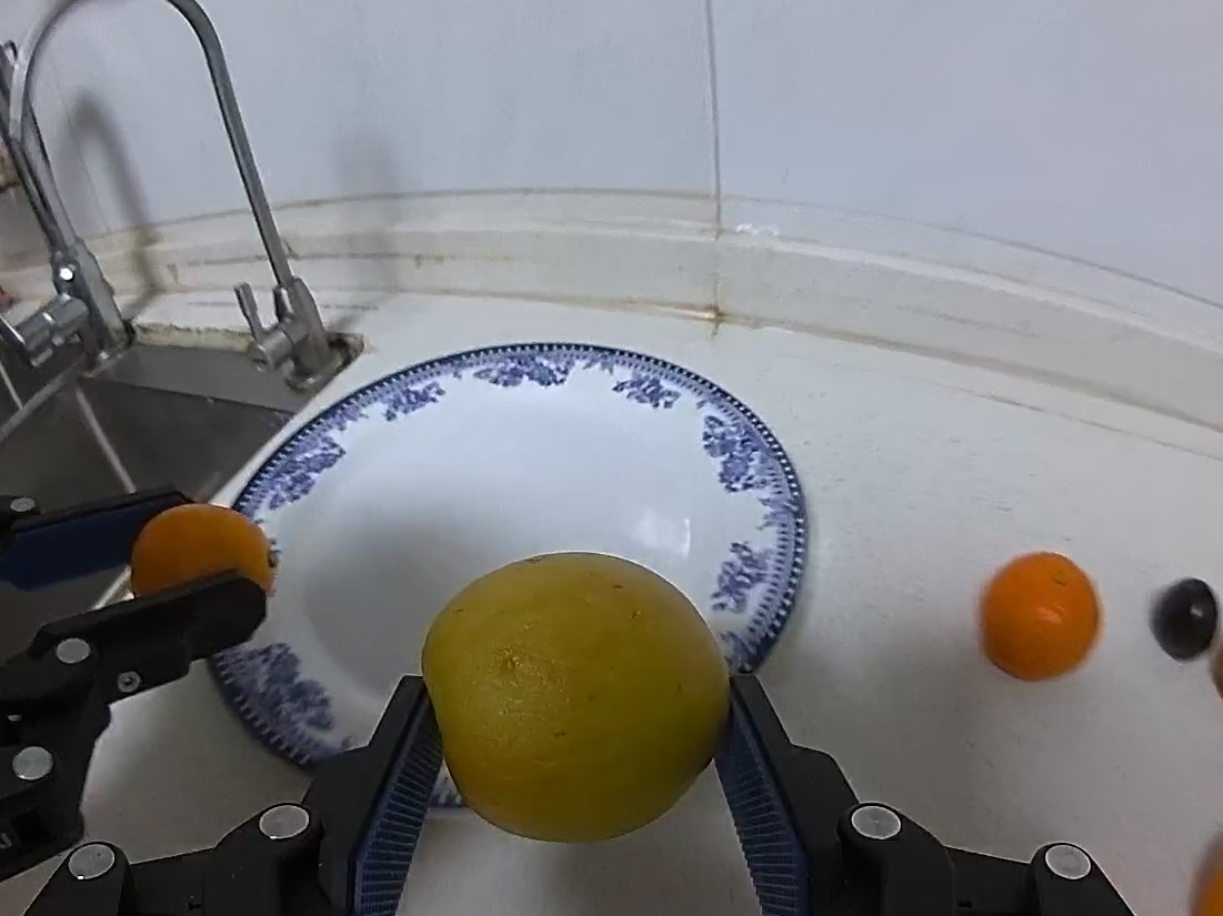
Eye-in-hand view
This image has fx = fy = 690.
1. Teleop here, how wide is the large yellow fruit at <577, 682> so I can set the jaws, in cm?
About 4.6 centimeters across.
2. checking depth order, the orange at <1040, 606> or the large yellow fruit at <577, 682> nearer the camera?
Closer: the large yellow fruit
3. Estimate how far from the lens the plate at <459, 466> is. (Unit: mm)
It's 275 millimeters away.
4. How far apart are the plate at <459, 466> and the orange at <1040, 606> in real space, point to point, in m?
Around 0.218 meters, point to point.
